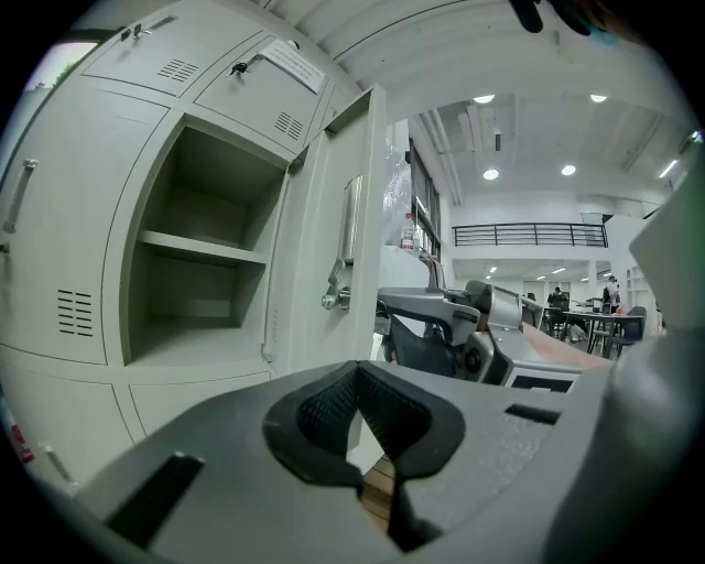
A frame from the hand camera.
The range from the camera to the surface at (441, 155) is 370.7 cm.
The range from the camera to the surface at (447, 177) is 446.5 cm.
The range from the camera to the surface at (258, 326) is 36.6 cm.
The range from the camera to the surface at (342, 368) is 9.5 cm.
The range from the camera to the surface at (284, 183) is 31.0 cm.
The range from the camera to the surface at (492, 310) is 11.0 cm.
